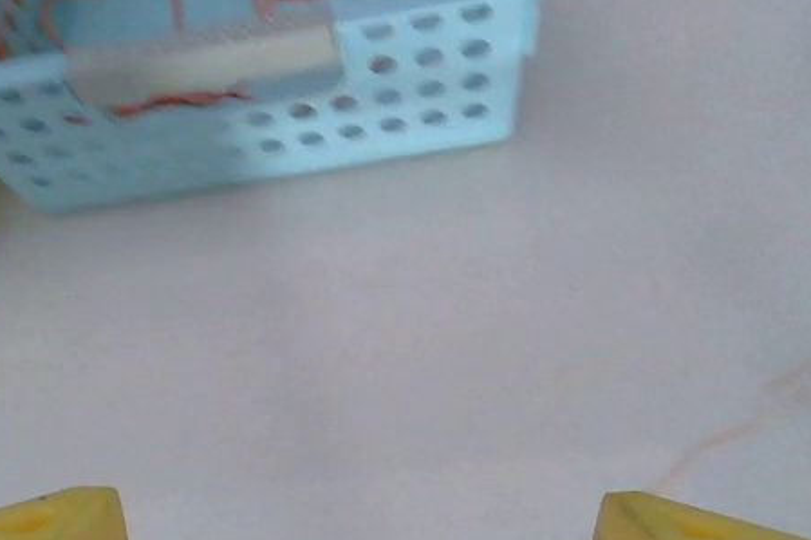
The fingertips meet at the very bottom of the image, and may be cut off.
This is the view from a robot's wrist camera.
How far are the gripper fingertips from the blue basket located at (369, 74)? [cm] Leave out the unit.
15.5
